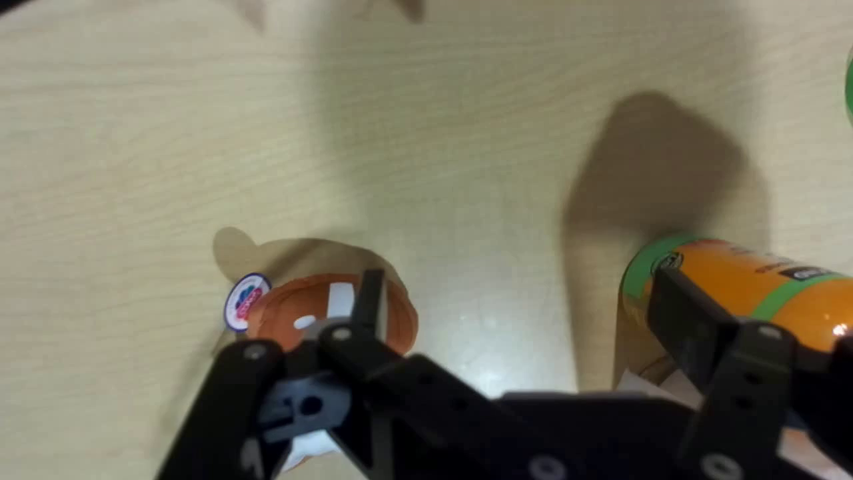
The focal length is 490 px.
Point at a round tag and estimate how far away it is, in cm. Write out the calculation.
Pixel: (247, 301)
Endpoints: (228, 327), (260, 273)
Size in pixels = sqrt((260 - 228)^2 + (327 - 273)^2) = 63 px
Physical size ≈ 3.7 cm
Depth = focal length * physical size / size in pixels = 490 * 3.7 / 63 = 28.8 cm
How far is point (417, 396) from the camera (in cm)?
8.7
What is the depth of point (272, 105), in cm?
31.9
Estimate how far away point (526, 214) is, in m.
0.356
